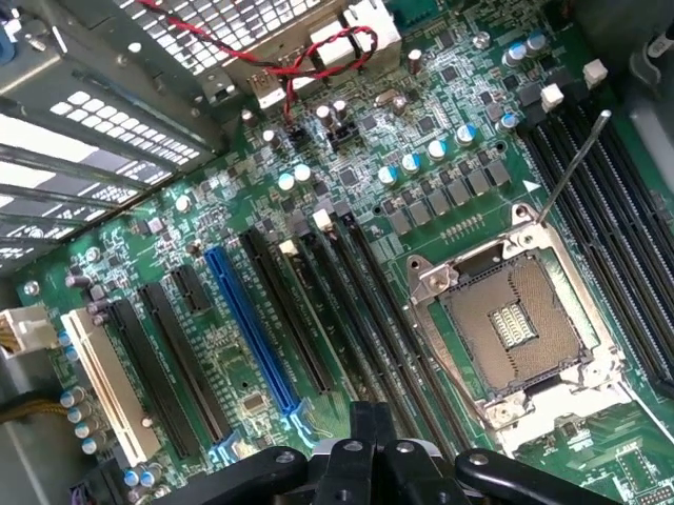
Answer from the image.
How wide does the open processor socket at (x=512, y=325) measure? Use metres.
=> Maybe 0.077 metres.
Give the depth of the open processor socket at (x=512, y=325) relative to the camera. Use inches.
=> 7.9 inches.
